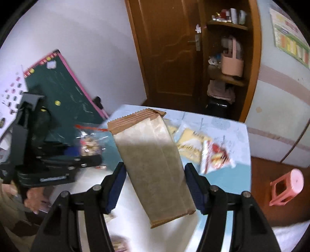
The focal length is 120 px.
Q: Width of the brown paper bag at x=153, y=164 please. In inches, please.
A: 2.1
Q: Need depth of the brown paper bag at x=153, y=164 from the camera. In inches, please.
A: 4.3
